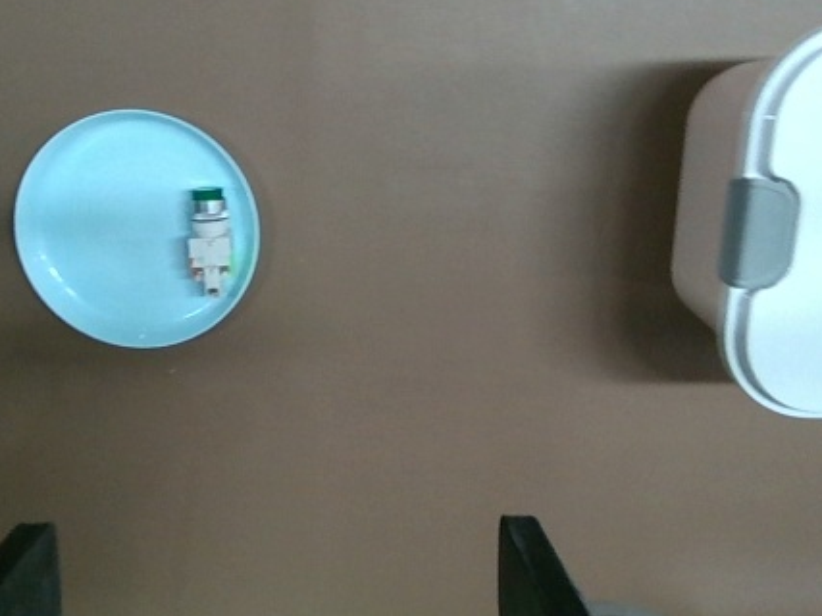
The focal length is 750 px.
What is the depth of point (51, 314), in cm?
60.0
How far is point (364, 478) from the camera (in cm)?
63.5
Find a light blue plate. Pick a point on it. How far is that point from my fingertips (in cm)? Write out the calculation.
Where the fingertips would meet: pixel (283, 535), depth ≈ 16.4 cm
Light blue plate: pixel (102, 199), depth ≈ 57.5 cm
Forward = object depth - fingertip depth = 57.5 - 16.4 = 41.1 cm
Right of the fingertips ≈ -16.5 cm
Down from the fingertips ≈ -10.4 cm
Straight-line distance = sqrt(forward^2 + right^2 + down^2) = sqrt(41.1^2 + (-16.5)^2 + (-10.4)^2) = 45.5 cm
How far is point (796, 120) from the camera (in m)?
0.420
